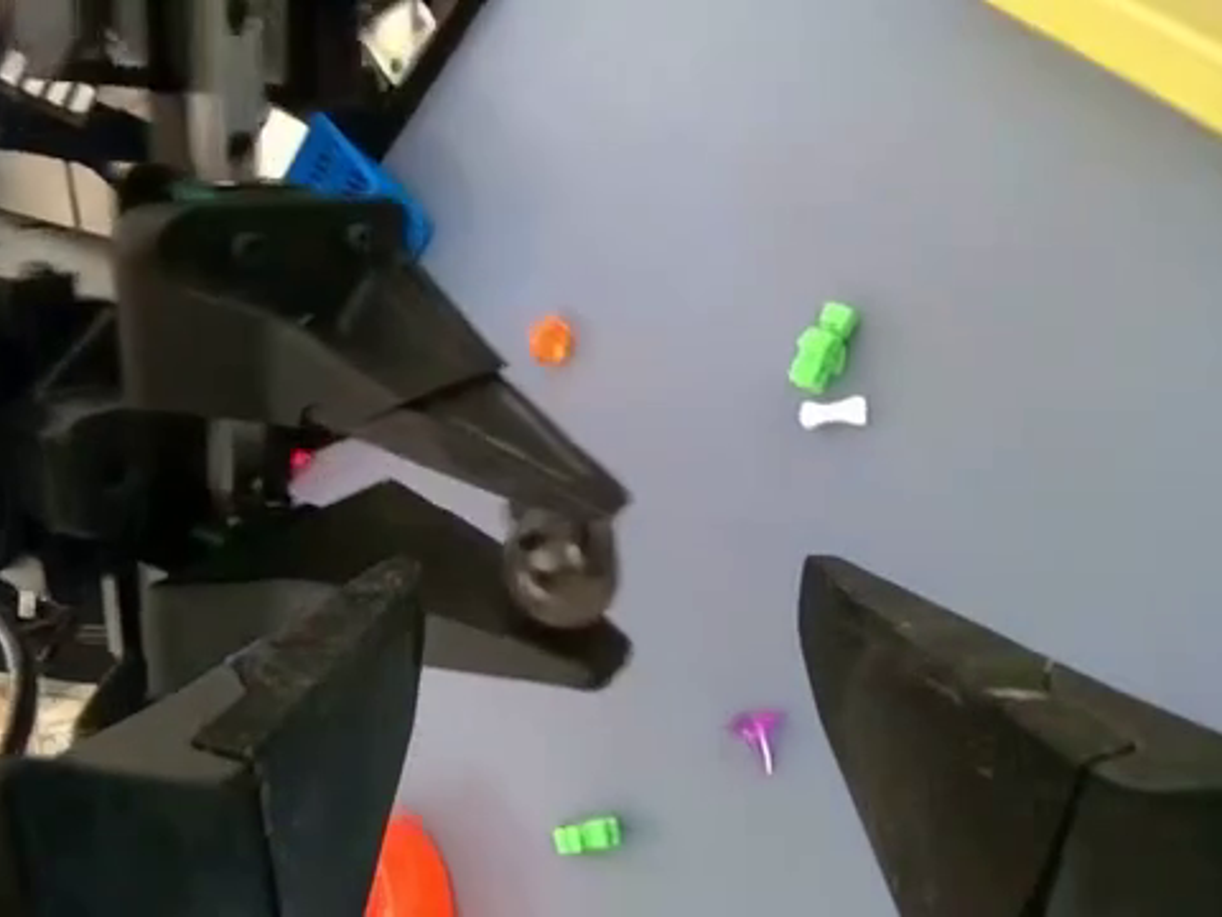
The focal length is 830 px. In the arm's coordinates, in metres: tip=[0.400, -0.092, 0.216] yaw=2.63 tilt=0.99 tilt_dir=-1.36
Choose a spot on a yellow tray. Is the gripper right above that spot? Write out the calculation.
Yellow tray: pixel (1215, 54)
Going straight down, the gripper lands at: (1068, 670)
Gap right in the picture ≈ 0.073 m
Gap up in the picture ≈ 0.164 m
Picture right, in the arm's axes = (cos(yaw), sin(yaw)) = (cos(2.63), sin(2.63)) = (-0.872, 0.490)
Picture up, in the arm's axes = (-sin(yaw), cos(yaw)) = (-0.490, -0.872)
Move = gap right × picture right + gap up × picture up = 0.073 × (-0.872, 0.490) + 0.164 × (-0.490, -0.872) = (-0.144, -0.107) m
New position = tip + move = (0.400, -0.092) + (-0.144, -0.107) = (0.256, -0.199) m
Distance to move = √((-0.144)² + (-0.107)²) = 0.179 m
Lined up (within 0.02 m)? 0.179 ≥ 0.02, so no
